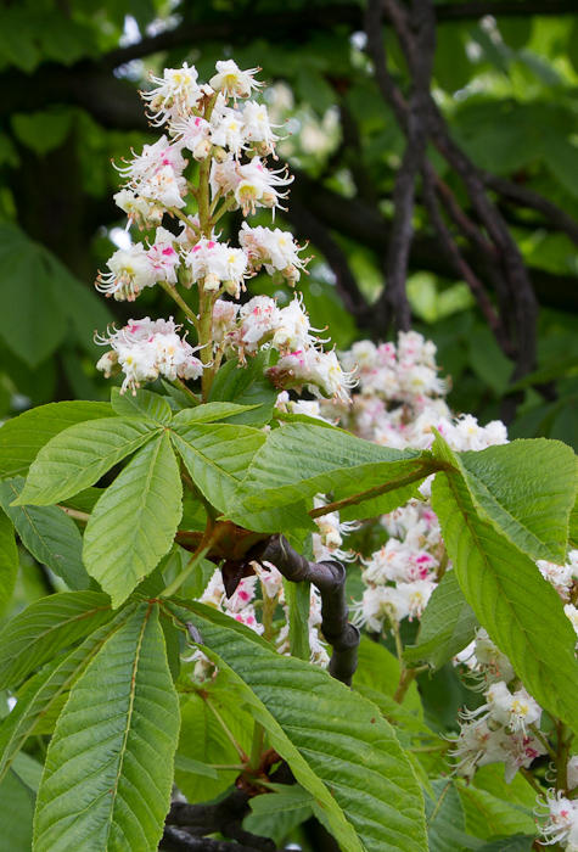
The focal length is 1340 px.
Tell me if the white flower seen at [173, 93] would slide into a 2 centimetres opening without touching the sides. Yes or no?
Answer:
no
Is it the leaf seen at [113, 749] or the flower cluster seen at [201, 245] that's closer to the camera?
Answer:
the leaf
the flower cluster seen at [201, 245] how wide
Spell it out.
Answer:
ten centimetres
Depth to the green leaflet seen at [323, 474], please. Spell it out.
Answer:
sixty-five centimetres
